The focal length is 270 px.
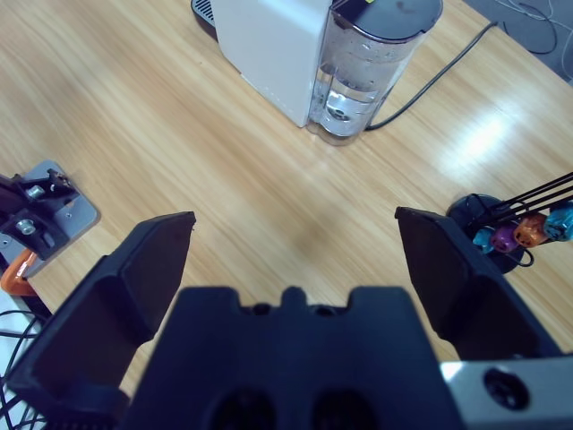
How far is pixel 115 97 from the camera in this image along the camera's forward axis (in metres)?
0.370

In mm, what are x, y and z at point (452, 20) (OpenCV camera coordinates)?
(279, -364, 456)

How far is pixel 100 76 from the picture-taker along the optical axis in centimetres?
37.6

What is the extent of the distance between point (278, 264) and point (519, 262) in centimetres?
31.3

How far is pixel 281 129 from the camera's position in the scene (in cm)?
37.7

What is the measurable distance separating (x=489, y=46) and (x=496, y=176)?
252 millimetres

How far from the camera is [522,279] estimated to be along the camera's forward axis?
13.68 inches

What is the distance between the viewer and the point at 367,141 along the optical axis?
0.383 m

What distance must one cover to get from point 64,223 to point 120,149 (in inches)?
4.52

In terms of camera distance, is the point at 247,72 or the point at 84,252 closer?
the point at 84,252

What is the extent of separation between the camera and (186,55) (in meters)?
0.397

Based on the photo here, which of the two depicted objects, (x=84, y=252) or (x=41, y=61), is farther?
(x=41, y=61)

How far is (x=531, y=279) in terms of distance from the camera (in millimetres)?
348

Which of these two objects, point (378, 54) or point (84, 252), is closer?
point (378, 54)

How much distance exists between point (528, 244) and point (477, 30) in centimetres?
42.2

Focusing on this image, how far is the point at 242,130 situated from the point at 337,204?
169 mm

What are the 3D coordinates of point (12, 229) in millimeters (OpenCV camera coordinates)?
(-297, 3, 271)

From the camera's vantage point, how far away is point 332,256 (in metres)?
0.336

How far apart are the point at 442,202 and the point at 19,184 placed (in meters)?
0.514

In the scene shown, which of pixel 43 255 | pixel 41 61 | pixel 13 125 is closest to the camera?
pixel 43 255

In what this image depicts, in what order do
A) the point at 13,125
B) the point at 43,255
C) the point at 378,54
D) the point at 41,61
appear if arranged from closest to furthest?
the point at 378,54 → the point at 43,255 → the point at 13,125 → the point at 41,61

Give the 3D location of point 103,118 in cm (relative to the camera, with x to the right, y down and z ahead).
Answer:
(-26.0, -14.8, 36.0)

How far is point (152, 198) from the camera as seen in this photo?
13.29 inches
